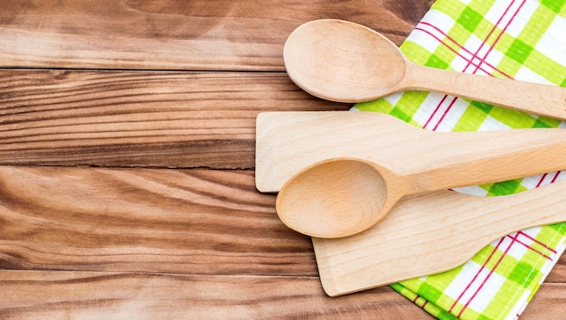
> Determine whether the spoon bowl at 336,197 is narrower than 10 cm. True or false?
True.
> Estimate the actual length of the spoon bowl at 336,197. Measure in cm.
~9.0 cm.
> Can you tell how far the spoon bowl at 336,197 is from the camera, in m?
~0.697 m.
